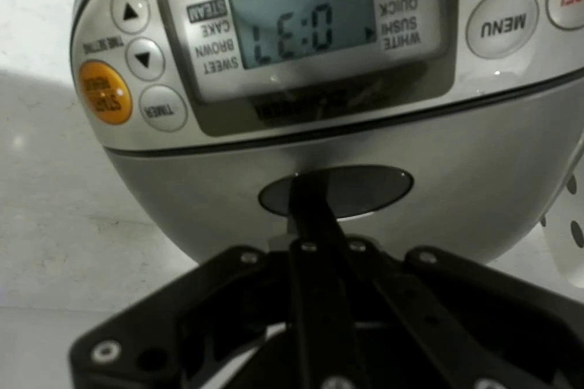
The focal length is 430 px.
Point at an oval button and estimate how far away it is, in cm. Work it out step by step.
Location: (103, 86)
Endpoints: (89, 61), (121, 123)
Span in pixels = √((121 − 89)² + (123 − 61)²) = 70 px
Actual span ≈ 2.5 cm
Distance from the camera = focal length × actual span ÷ span in pixels = 430 × 2.5 ÷ 70 = 15.4 cm
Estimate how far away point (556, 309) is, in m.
0.098
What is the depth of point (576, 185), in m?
0.333
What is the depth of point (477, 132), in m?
0.148
